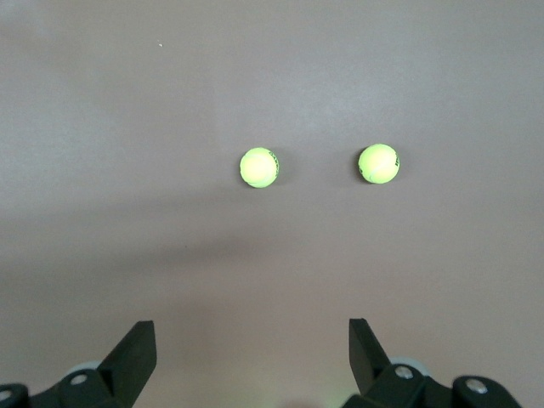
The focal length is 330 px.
Input: Depth estimate for pixel (403, 71), please. Use inches.
Output: 22.2
Input: Tell me which of pixel (429, 21) and pixel (66, 257) is more distant from the lens.
Output: pixel (66, 257)
Input: For the log: distance between pixel (237, 282) and pixel (439, 235)? Use inches.
Output: 15.7
Input: what depth is pixel (90, 239) at
Use inches.
Output: 24.8
Input: Distance of pixel (90, 239) relative to pixel (403, 71)? Use inches.
Output: 25.7
